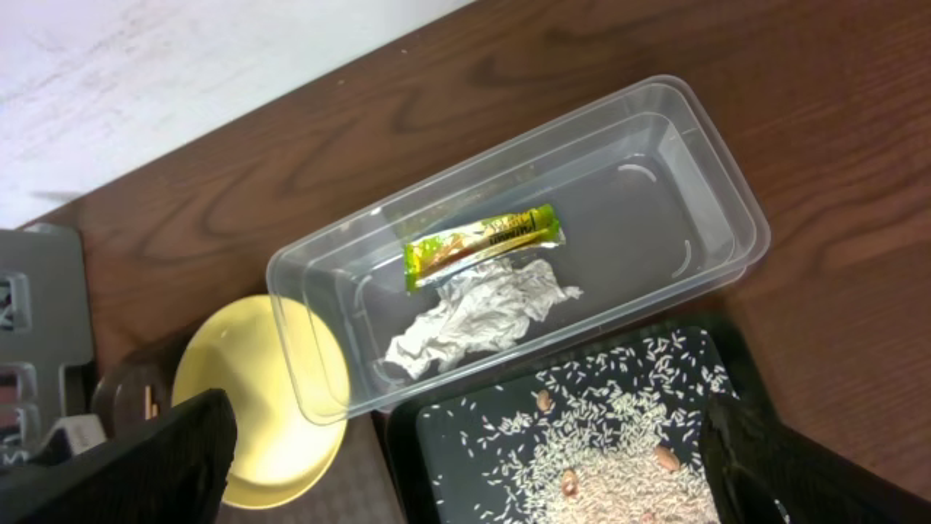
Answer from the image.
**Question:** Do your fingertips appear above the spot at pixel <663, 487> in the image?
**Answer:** yes

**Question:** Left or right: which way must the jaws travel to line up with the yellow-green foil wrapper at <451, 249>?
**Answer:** left

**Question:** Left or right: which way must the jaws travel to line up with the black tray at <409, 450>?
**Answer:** left

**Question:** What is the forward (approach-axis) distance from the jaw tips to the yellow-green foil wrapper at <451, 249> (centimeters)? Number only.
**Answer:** 29.0

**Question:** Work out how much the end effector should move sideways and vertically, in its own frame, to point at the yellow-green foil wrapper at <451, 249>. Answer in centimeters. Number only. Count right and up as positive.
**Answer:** -1.0, -8.5

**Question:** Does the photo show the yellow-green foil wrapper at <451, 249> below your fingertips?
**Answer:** no

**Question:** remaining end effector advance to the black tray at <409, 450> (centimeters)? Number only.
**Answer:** 22.4

